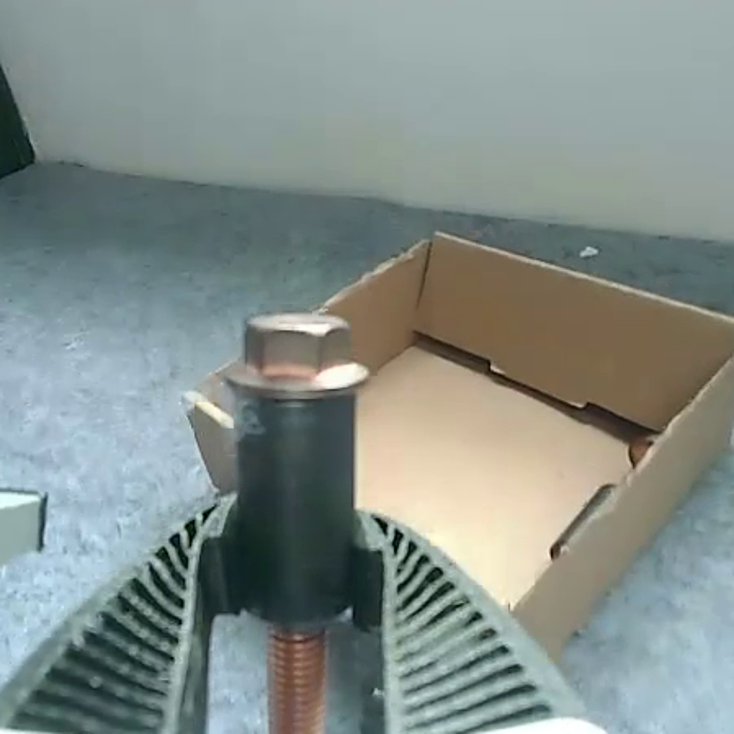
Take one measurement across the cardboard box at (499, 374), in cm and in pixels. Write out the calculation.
Physical size ≈ 16.3 cm
Endpoints: (368, 275), (674, 507)
Size in the image = √((674 − 368)² + (507 − 275)²) = 384 px
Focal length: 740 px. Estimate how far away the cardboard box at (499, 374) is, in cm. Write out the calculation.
Distance from the camera = focal length × physical size ÷ size in the image = 740 × 16.3 ÷ 384 = 31.4 cm
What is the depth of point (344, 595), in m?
0.117
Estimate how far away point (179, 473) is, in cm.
33.2
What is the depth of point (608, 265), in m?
0.414
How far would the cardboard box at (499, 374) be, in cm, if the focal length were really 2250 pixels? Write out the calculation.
Distance from the camera = focal length × physical size ÷ size in the image = 2250 × 16.3 ÷ 384 = 95.5 cm
